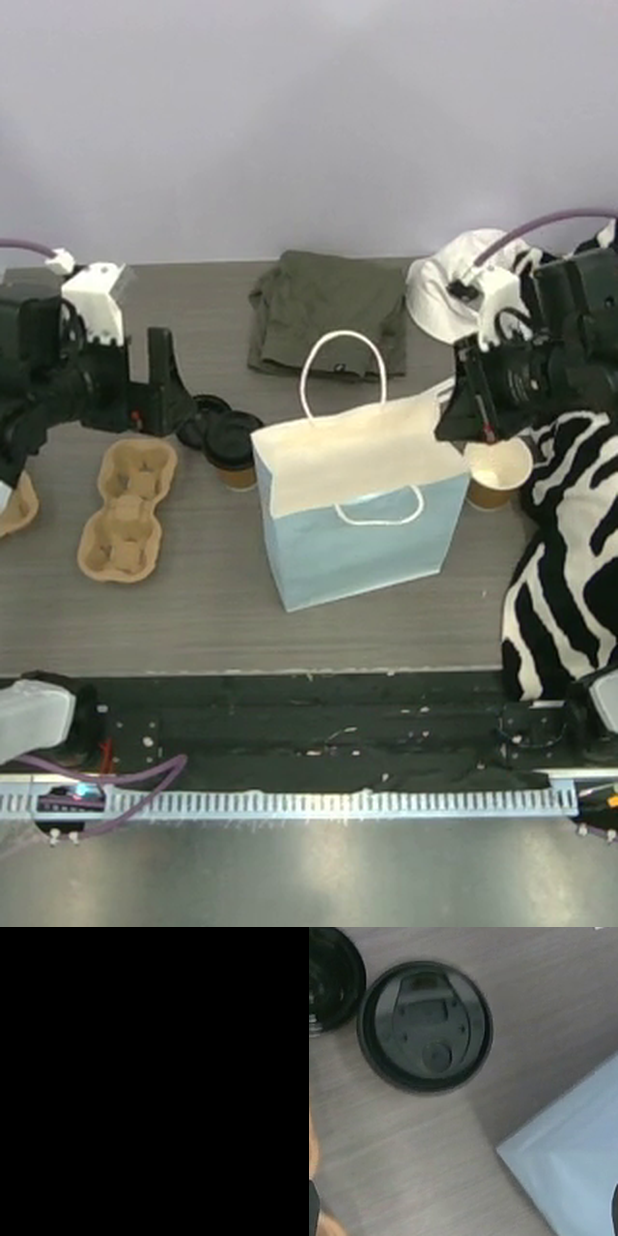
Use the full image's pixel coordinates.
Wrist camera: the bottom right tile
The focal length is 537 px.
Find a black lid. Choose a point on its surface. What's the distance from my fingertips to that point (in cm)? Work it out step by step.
Where the fingertips would meet: pixel (464, 1190), depth ≈ 14.9 cm
Black lid: pixel (424, 1024), depth ≈ 33.8 cm
Forward = object depth - fingertip depth = 33.8 - 14.9 = 18.9 cm
Right of the fingertips ≈ -3.0 cm
Down from the fingertips ≈ -8.2 cm
Total distance = √(forward² + right² + down²) = √(18.9² + (-3.0)² + (-8.2)²) = 20.8 cm
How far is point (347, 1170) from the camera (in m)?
0.420
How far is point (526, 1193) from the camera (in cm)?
45.8
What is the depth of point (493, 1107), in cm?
45.4
